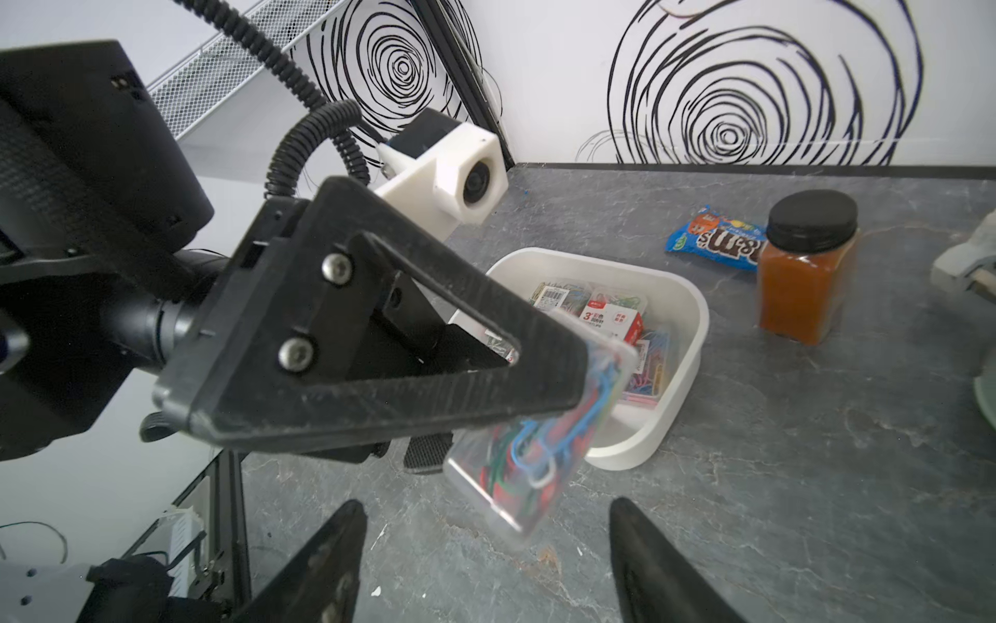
Suppose someone nudged the blue candy packet near (x=717, y=243) farther from the gripper. In the camera's view, would it shift right or left? Answer: Right.
If the amber jar must leave the photo by the nearest side, which way does it travel, left or right? Answer: Right.
